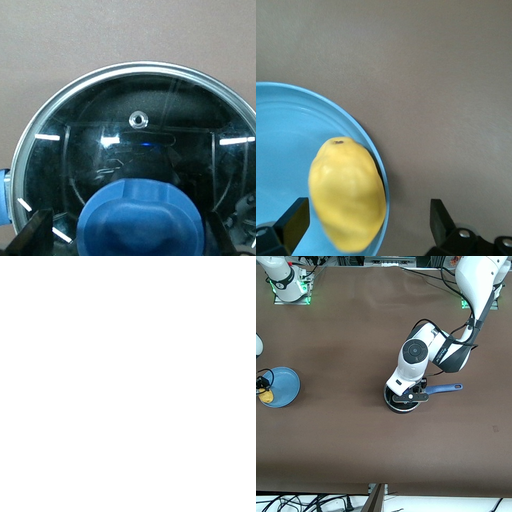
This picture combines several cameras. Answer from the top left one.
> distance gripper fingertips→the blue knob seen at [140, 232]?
The separation between the fingertips and the blue knob seen at [140, 232] measures 26 millimeters.
